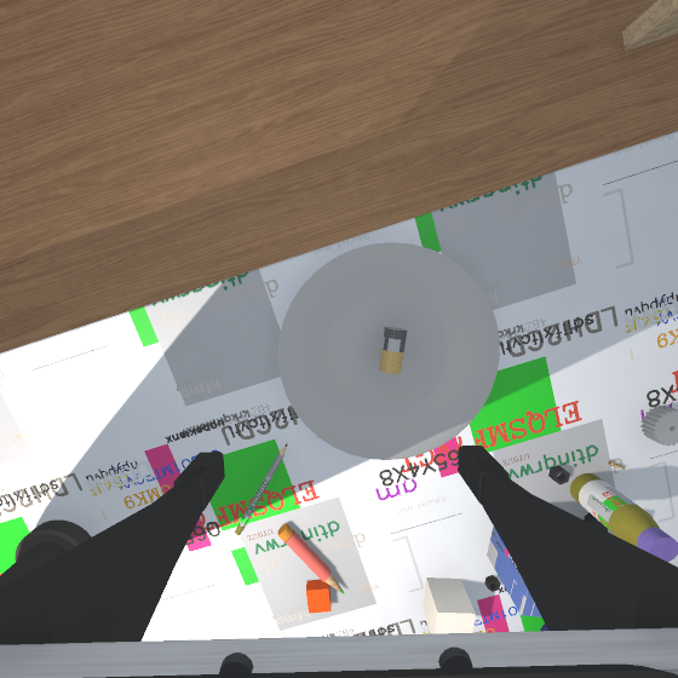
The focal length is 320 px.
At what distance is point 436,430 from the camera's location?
38.5cm

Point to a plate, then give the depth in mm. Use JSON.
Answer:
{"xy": [351, 344], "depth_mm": 379}

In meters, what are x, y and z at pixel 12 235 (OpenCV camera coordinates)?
(-1.285, -0.408, 1.251)

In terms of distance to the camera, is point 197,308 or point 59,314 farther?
point 59,314

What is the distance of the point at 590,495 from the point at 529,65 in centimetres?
149.3

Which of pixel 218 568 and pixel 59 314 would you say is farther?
pixel 59 314

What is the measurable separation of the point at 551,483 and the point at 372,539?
24.7cm

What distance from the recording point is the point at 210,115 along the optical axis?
3.906 ft

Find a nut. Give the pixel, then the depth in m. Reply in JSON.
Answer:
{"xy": [561, 477], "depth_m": 0.411}

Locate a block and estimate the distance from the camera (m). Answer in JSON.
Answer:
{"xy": [319, 596], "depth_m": 0.422}

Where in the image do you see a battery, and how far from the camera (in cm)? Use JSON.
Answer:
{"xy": [392, 350], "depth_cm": 35.4}

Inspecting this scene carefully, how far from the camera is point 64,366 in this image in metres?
0.38

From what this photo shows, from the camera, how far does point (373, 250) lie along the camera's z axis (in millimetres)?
346

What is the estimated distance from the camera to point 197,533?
42.2 cm

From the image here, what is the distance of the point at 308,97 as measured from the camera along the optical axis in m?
1.18

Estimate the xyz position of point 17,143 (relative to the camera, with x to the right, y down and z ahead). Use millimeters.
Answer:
(-1212, -737, 1198)

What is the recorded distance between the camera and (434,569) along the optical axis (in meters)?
0.43

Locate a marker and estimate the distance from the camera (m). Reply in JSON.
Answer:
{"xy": [308, 556], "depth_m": 0.412}

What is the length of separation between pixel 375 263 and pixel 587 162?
261 millimetres

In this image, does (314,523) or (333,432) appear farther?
(314,523)

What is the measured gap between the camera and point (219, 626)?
44.6cm

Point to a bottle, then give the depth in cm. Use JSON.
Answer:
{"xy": [622, 516], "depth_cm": 34.7}

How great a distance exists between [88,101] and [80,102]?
3.2 cm
